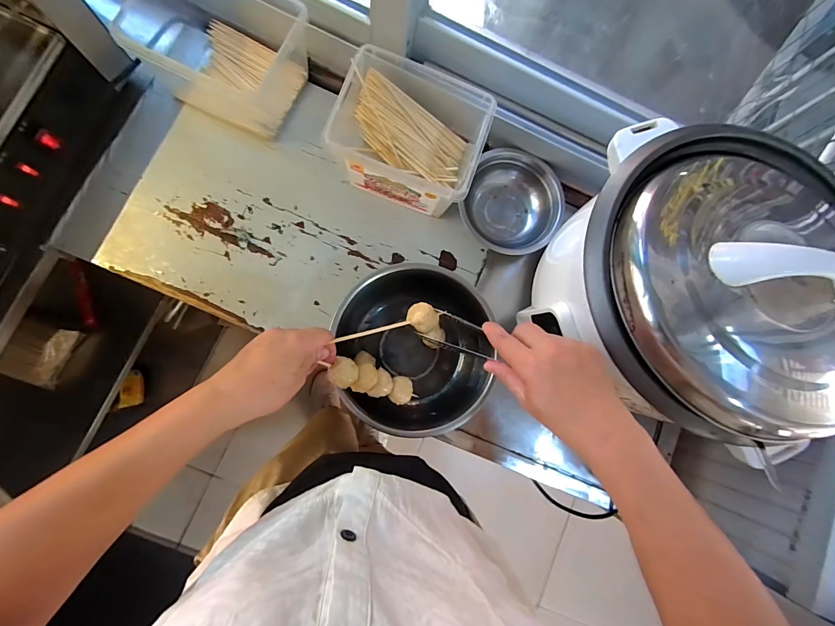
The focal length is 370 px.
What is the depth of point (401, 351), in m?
0.482
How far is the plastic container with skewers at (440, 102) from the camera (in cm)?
53.6
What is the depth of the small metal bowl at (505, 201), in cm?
58.4
